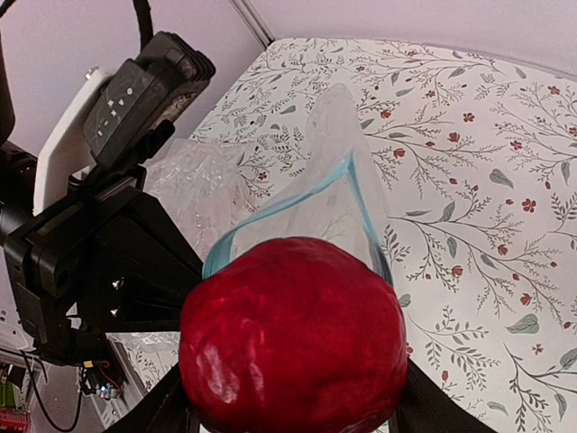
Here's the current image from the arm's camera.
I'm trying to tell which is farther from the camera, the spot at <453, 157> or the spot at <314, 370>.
The spot at <453, 157>
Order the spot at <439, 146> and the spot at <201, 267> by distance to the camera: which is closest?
The spot at <201, 267>
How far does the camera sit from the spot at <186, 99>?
0.107 meters
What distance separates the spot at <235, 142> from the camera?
0.531 meters
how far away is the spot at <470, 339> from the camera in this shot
0.235 meters
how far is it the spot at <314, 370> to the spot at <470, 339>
0.250 meters
